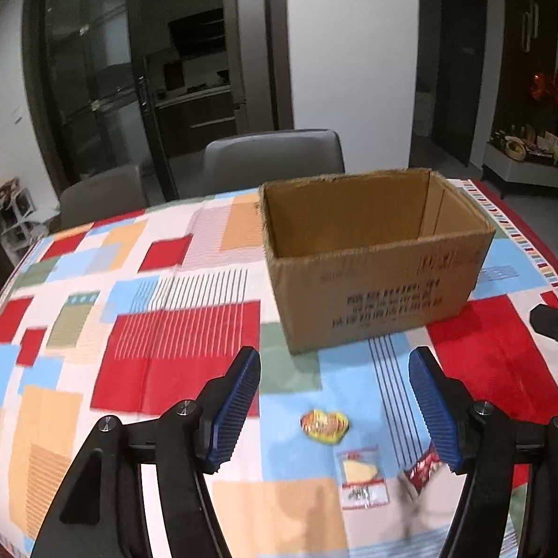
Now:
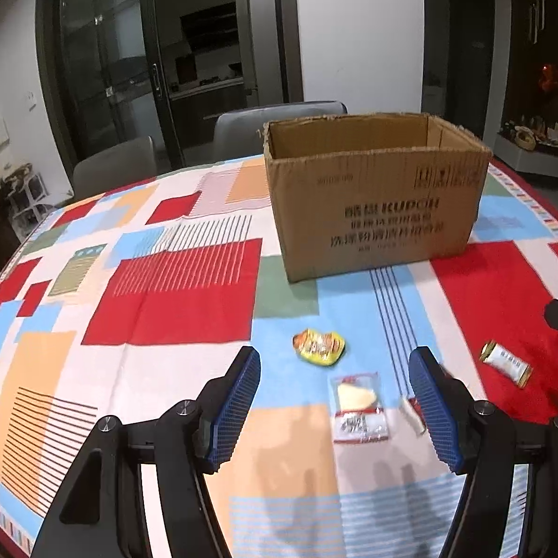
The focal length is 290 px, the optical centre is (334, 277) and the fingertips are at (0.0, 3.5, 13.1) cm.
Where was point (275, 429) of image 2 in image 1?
[287, 498]
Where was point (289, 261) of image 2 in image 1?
[292, 342]
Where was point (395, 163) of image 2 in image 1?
[400, 256]
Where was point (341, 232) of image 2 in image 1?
[343, 316]
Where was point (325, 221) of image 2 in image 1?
[327, 309]
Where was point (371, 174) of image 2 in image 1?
[375, 268]
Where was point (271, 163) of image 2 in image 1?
[273, 264]
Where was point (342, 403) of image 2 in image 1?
[348, 476]
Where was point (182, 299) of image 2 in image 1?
[186, 369]
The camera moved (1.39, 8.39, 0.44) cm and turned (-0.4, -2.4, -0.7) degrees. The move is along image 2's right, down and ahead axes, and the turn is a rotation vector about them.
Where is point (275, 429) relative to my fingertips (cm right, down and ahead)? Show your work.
In image 1: (287, 498)
Lens distortion: too large to triangulate
Estimated depth ≈ 21.3 cm
Right of the camera ≈ -4.9 cm
Down from the camera ≈ 12.6 cm
From the fingertips = (right, down, depth) - fingertips = (-4.9, 12.6, 21.3) - (0.0, 3.5, 13.1) = (-4.9, 9.1, 8.2) cm
Between the fingers? no
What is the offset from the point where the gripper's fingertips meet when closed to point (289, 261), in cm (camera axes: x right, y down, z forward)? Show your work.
In image 1: (292, 342)
Lens distortion: small
Corrected for the turn = (292, 342) rotated by (0.4, 2.4, 0.7) degrees = (304, 339)
Disparity in y = 339 - 261 = 78 px
Pixels from centre = 339 - 277 = 62 px
Depth = (focal length × move down - pixels from centre × move ahead) / disparity = (290 × 8.39 - 62 × 0.44) / 78 = (2433.1 - 27.28) / 78 = 2405.82 / 78 = 30.8 cm
Right of the camera = (x - centre x) × depth / focal length = (289 - 334) × 30.8 / 290 = -4.8 cm
Down from the camera = (y - centre y) × depth / focal length = (261 - 277) × 30.8 / 290 = -1.7 cm
From the fingertips = (right, down, depth) - fingertips = (-4.8, -1.7, 30.8) - (0.0, 3.5, 13.1) = (-4.8, -5.2, 17.7) cm
Between the fingers? no
